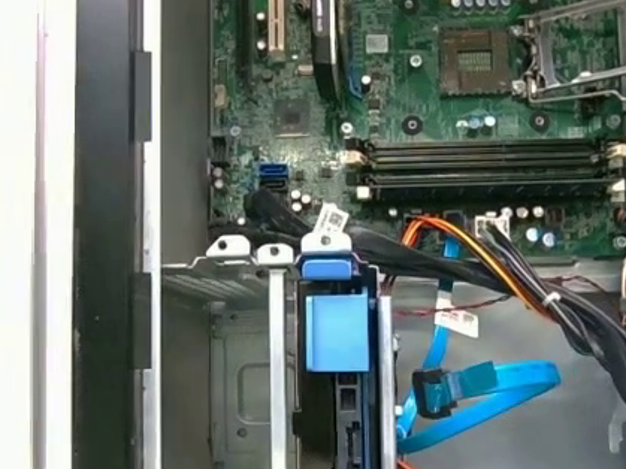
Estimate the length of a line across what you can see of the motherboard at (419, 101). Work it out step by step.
Real size ≈ 23.9 cm
Edge pixels: (214, 101), (622, 101)
Apparent size = 622 - 214 = 408 px
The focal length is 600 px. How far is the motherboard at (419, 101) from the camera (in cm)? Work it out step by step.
Distance = focal length · real size / apparent size = 600 · 23.9 / 408 = 35.1 cm
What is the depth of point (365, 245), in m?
0.28
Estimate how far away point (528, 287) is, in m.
0.29
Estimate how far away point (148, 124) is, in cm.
19.9
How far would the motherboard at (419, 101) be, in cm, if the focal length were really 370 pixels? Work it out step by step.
Distance = focal length · real size / apparent size = 370 · 23.9 / 408 = 21.7 cm
